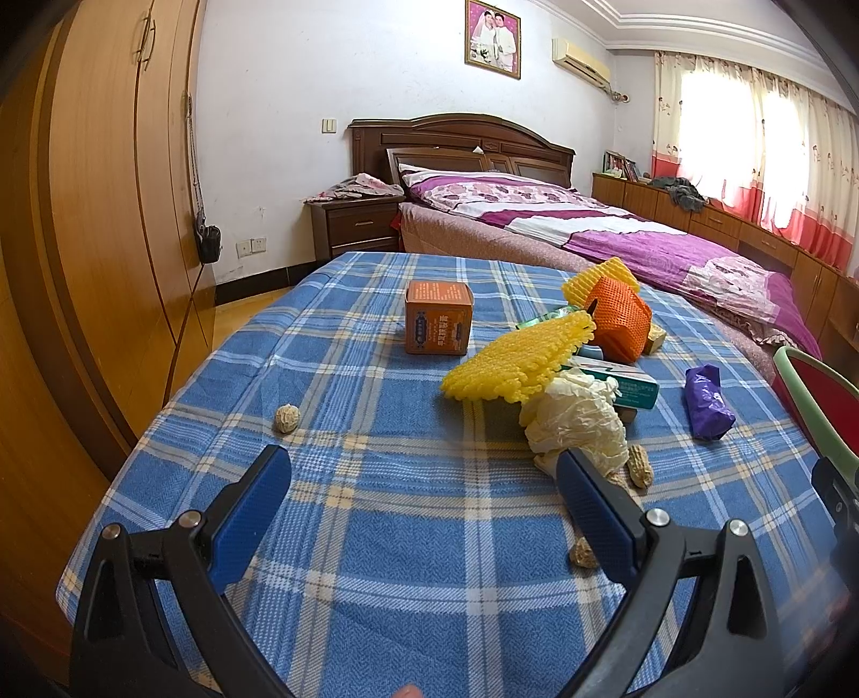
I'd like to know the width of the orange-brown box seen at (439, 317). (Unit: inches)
1.9
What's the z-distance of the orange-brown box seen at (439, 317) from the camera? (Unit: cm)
23.9
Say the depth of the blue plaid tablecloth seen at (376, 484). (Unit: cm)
15.6
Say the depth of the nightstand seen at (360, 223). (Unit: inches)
62.6
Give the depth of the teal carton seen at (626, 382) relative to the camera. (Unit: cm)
17.6
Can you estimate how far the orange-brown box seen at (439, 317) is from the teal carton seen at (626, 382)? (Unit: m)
0.137
